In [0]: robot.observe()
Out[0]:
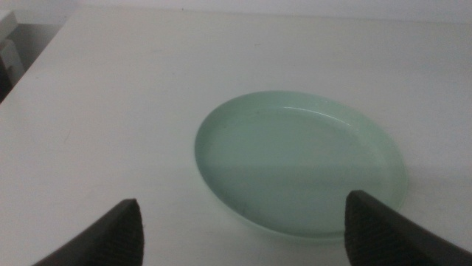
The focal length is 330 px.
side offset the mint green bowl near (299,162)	0.054 meters right
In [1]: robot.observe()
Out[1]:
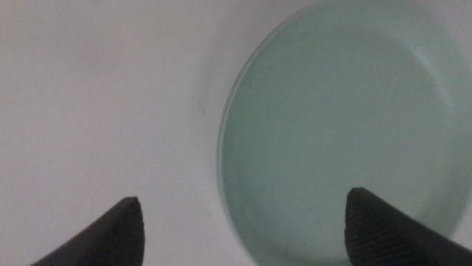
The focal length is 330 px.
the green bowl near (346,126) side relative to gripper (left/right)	right
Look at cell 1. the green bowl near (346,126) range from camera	0.228 meters
